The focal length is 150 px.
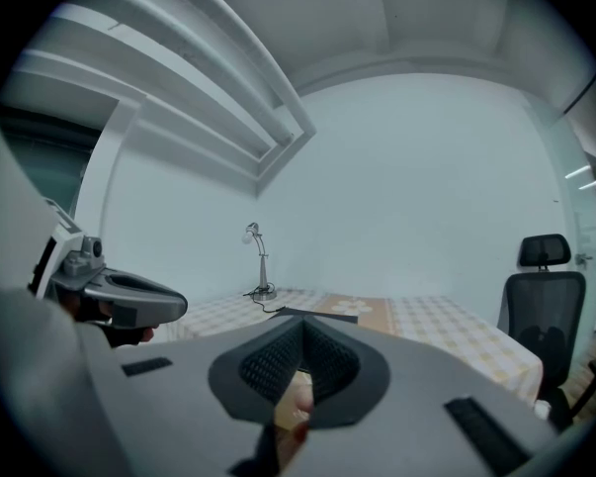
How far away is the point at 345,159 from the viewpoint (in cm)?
85.7

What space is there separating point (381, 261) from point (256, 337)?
2.637 ft

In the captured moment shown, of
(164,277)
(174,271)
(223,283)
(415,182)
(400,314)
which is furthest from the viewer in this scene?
(223,283)

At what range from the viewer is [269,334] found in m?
0.075

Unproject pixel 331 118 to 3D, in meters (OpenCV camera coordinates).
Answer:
(0.245, -0.898, 0.923)

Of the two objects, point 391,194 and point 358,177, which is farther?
point 358,177

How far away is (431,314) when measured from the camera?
41.0cm

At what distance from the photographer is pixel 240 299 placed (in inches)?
30.28

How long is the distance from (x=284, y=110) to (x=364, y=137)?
0.838 m

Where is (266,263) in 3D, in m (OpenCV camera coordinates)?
(-0.233, 0.185, 1.069)

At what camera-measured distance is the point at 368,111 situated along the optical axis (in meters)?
0.798

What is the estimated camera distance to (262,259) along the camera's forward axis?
0.833 m

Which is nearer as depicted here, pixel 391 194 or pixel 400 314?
pixel 400 314

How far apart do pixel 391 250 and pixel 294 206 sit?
66.4 cm

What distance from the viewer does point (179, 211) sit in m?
0.657

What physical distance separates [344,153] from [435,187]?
0.577 metres

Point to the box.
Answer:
[322, 313]

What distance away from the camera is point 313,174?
950mm
